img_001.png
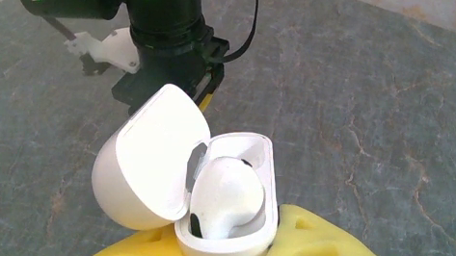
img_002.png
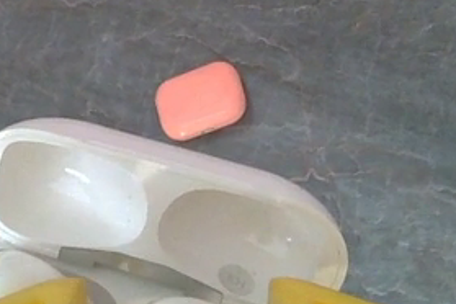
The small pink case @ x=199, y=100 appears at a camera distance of 16.7 inches.
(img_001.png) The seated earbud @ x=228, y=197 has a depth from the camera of 2.9 inches.
